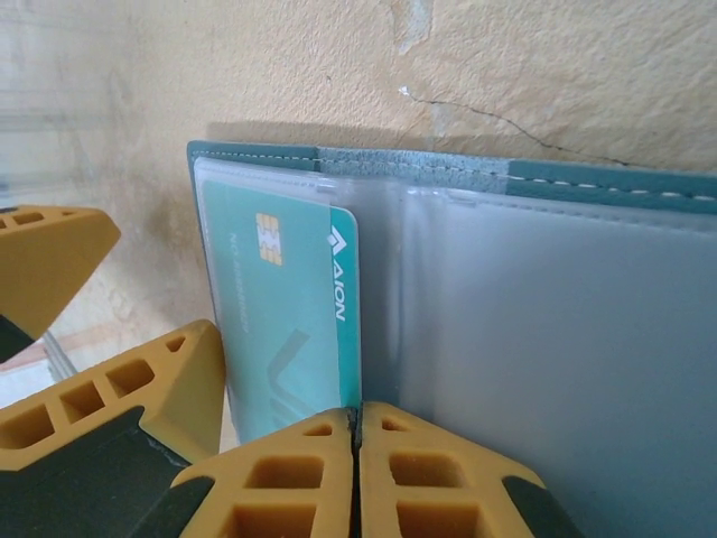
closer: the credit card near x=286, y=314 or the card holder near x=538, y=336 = The card holder
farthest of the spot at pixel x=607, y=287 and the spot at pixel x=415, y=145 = The spot at pixel x=415, y=145
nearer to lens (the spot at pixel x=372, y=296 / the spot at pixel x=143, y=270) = The spot at pixel x=372, y=296
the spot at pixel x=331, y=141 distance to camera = 9.6 cm
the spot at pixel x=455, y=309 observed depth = 7.7 cm
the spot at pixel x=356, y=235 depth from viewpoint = 8.1 cm
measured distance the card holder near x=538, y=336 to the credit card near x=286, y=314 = 5.6 cm
